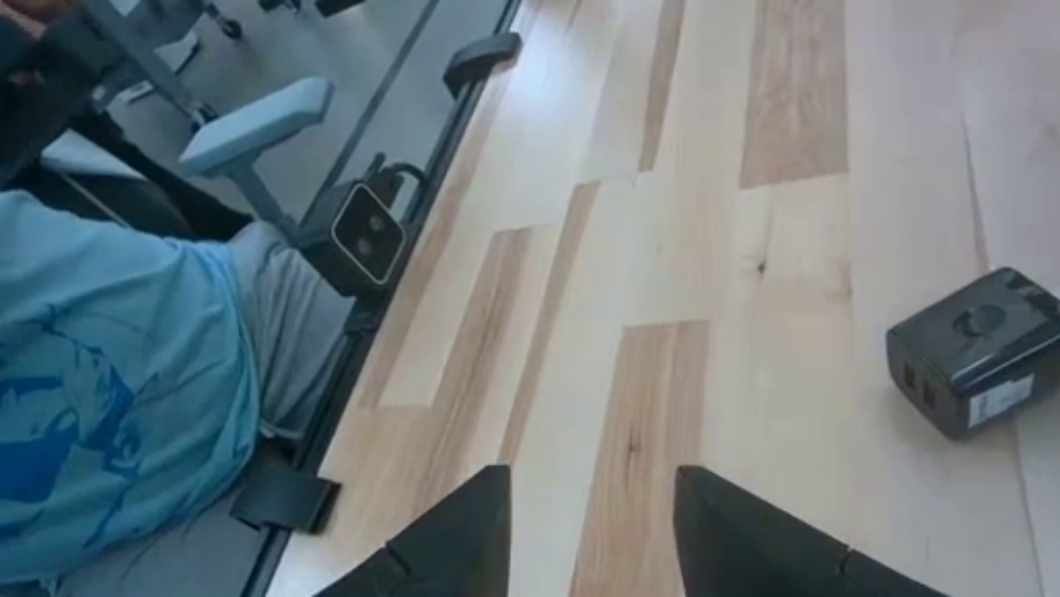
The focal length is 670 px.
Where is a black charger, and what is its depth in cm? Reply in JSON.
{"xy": [982, 357], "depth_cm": 18.3}
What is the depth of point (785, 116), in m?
0.320
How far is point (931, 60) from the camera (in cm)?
30.0
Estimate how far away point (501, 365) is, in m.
0.306
